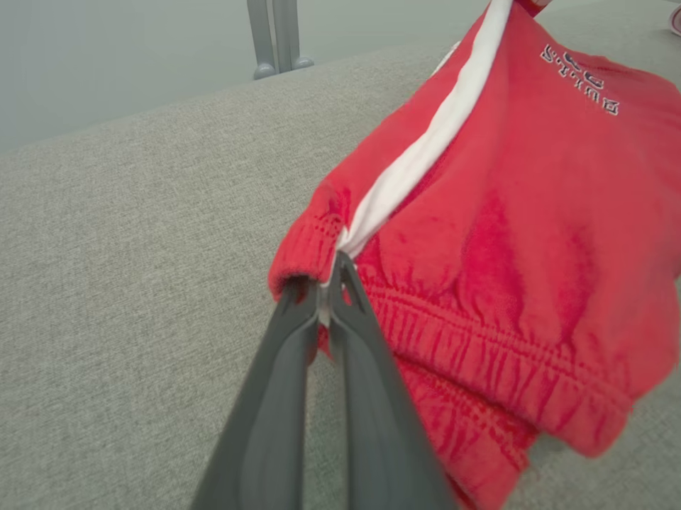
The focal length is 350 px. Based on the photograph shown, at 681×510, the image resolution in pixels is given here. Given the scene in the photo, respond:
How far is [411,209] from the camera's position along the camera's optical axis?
0.432ft

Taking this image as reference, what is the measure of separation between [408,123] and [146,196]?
0.158m

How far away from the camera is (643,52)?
13.18 inches

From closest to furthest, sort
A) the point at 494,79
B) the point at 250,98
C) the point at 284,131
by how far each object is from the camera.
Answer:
the point at 494,79, the point at 284,131, the point at 250,98

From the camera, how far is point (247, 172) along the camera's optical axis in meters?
0.215

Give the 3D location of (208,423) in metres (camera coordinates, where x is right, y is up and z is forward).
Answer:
(-0.051, -0.066, 0.132)

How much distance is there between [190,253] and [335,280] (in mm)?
116

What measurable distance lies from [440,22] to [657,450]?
78.0cm

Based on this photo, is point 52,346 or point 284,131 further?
point 284,131

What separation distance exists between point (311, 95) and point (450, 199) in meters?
0.189

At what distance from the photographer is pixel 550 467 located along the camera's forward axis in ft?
0.434

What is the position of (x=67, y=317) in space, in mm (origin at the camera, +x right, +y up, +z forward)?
(-131, -30, 154)

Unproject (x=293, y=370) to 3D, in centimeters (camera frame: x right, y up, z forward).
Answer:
(-0.9, -2.3, 6.9)

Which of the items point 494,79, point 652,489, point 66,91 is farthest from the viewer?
point 66,91

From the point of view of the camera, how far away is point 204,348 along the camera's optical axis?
148 mm

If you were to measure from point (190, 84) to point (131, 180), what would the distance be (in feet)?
1.407

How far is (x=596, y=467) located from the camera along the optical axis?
0.134 m

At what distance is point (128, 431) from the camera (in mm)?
128

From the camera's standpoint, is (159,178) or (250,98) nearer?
(159,178)

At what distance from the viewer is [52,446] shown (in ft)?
0.406

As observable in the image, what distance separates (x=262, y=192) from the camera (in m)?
0.204

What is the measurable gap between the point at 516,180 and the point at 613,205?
0.138ft
